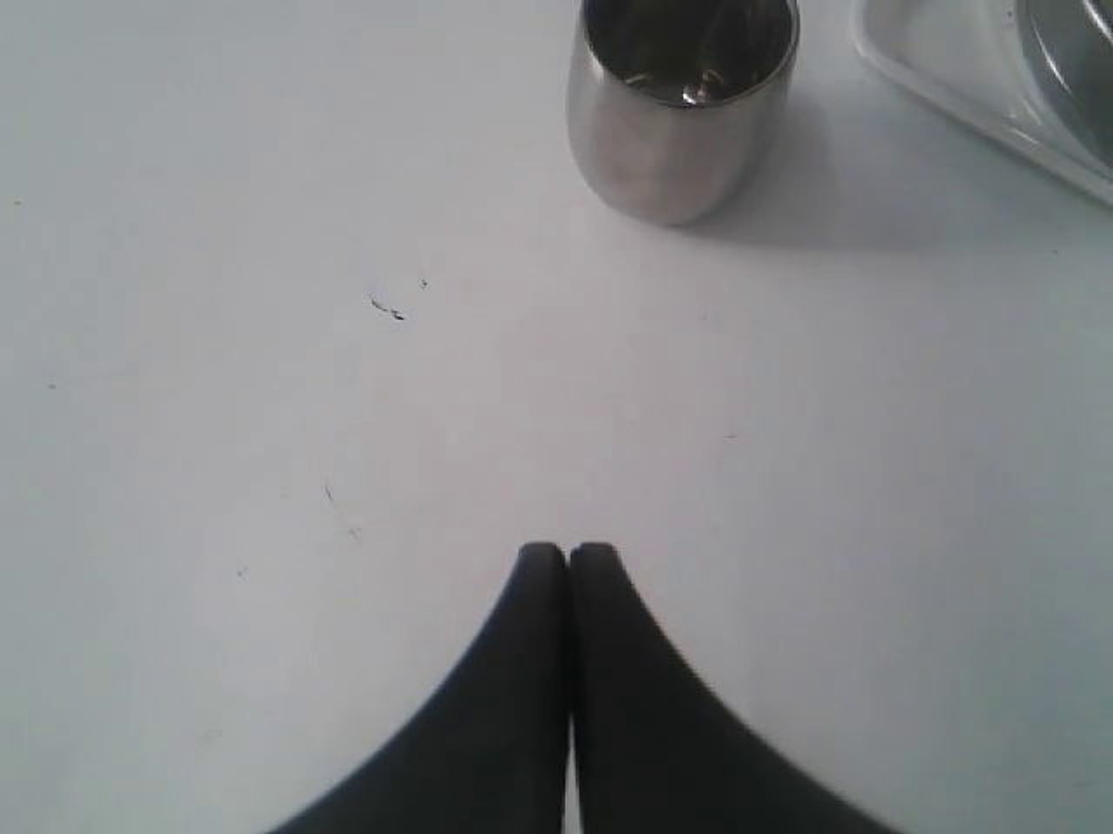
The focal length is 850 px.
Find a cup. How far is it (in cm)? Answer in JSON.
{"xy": [679, 86], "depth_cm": 31.8}
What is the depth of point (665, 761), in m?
0.068
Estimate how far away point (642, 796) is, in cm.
6.3
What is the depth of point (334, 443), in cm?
28.5
